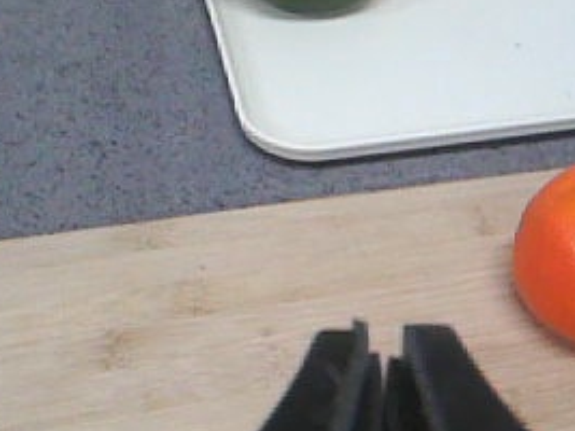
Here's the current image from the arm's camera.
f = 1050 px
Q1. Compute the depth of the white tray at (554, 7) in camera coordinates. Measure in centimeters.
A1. Around 58.4 cm.

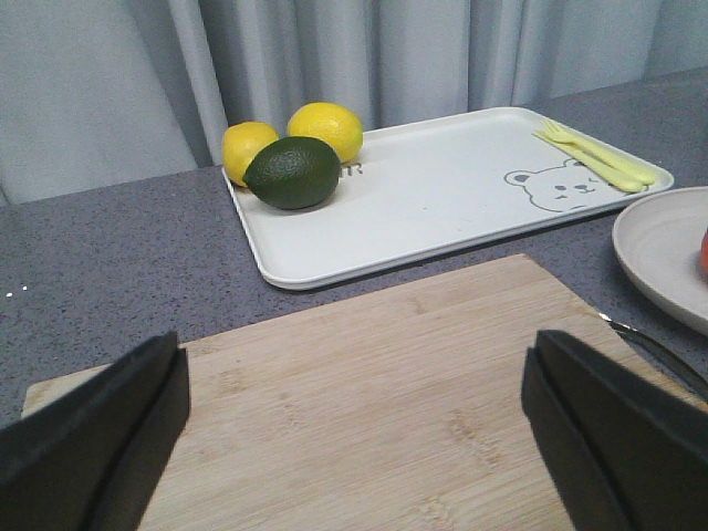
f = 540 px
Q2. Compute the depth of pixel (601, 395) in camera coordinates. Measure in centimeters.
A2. Around 8.2 cm.

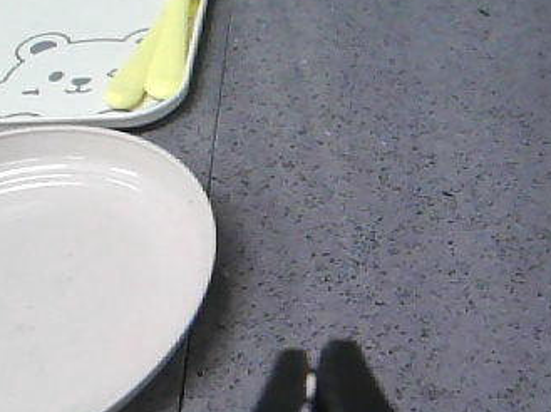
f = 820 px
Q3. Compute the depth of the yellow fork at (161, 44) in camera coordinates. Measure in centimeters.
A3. Around 51.7 cm.

